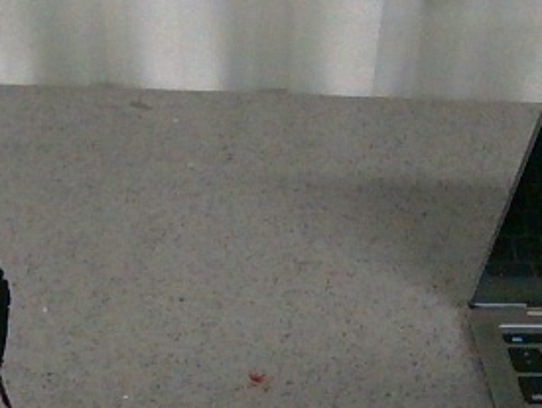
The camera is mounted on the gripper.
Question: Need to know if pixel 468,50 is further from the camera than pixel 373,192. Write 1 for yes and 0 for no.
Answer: 1

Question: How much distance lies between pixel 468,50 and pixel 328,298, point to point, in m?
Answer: About 0.272 meters apart.

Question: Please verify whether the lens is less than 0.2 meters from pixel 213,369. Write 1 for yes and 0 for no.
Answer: 0

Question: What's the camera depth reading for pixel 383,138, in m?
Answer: The camera is 0.588 meters from pixel 383,138.

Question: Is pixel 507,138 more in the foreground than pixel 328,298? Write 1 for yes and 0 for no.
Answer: 0

